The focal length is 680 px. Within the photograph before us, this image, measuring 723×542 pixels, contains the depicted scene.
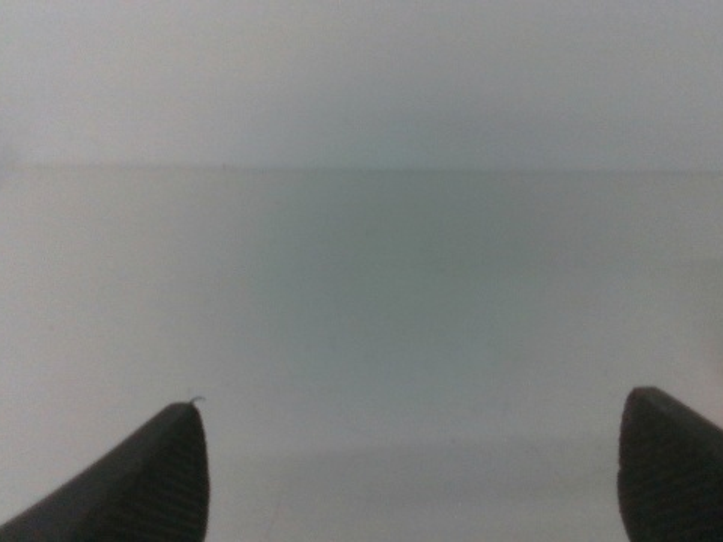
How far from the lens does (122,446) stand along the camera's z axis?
3.96 inches

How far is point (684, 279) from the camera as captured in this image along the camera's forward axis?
482mm

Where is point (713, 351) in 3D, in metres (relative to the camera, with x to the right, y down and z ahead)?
(0.216, 0.050, 0.410)

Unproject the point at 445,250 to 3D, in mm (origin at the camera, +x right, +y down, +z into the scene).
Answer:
(62, -15, 505)

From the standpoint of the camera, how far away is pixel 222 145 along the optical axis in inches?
23.95

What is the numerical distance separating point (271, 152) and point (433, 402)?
1.072ft

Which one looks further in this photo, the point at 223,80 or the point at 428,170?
the point at 428,170

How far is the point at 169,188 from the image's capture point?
0.578 metres

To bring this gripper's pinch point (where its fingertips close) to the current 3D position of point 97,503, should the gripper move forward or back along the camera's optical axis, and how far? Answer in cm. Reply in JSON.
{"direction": "back", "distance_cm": 3.4}

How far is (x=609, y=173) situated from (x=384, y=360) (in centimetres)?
35.7

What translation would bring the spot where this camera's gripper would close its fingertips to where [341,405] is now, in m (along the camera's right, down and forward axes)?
(-0.021, 0.043, 0.248)

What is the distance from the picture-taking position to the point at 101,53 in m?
0.561

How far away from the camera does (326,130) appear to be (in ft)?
2.001

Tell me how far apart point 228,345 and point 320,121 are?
26.9 centimetres

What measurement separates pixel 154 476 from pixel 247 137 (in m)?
0.535

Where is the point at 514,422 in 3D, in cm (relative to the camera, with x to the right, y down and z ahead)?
(8.1, 8.1, 35.9)

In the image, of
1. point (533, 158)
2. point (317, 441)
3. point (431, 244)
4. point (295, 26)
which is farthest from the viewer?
point (533, 158)

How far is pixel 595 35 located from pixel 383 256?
28.7 cm

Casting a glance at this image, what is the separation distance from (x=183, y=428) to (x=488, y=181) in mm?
536

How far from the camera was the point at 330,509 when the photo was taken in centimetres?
31.2

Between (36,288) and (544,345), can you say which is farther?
(36,288)

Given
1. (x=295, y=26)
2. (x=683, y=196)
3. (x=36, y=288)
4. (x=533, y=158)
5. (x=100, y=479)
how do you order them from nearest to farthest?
(x=100, y=479)
(x=36, y=288)
(x=295, y=26)
(x=683, y=196)
(x=533, y=158)

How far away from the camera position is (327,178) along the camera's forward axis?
0.607m

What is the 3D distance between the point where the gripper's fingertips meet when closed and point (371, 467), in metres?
0.224

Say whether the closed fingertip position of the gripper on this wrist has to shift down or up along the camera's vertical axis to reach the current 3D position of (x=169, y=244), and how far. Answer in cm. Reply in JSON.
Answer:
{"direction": "up", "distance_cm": 4.8}

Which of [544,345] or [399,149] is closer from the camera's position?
[544,345]

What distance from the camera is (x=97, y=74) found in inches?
22.41
